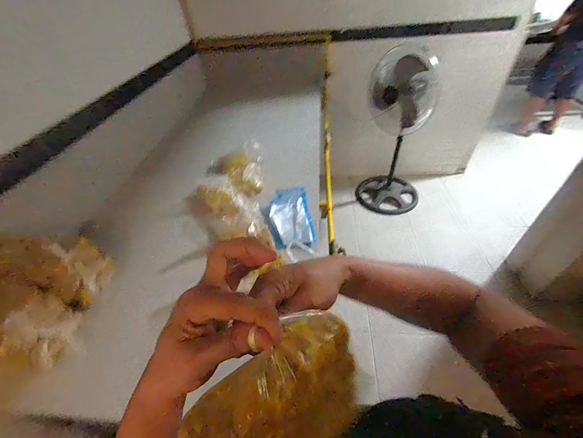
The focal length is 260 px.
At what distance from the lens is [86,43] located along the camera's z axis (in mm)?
946

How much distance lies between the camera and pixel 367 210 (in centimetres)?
214.3

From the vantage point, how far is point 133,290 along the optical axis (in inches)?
31.48

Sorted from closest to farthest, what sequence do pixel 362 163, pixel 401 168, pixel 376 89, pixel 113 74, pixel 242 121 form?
1. pixel 113 74
2. pixel 242 121
3. pixel 376 89
4. pixel 401 168
5. pixel 362 163

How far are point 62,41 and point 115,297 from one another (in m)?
0.878

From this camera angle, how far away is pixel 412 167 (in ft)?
6.087

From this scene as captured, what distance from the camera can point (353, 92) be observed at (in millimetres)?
1940

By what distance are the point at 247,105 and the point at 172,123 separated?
413 millimetres

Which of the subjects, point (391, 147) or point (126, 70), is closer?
point (126, 70)

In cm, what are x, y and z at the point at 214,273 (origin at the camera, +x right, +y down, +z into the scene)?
(-6.3, 4.4, 21.7)

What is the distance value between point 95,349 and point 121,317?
97 millimetres

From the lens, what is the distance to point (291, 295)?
22.8 centimetres

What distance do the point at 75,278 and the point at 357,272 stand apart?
2.321 feet

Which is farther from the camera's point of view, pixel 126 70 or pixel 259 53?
pixel 259 53

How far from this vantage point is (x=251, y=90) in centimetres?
156.1

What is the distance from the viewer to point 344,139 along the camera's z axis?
7.125 feet

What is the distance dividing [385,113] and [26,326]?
198.9 centimetres

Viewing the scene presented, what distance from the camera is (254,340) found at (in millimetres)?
178

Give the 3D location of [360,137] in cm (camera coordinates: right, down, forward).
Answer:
(54.2, -64.6, 208.7)

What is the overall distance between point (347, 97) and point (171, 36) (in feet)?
4.126

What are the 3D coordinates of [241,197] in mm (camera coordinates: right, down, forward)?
(-165, -70, 868)

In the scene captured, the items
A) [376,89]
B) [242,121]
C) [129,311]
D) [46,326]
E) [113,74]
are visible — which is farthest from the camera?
[376,89]
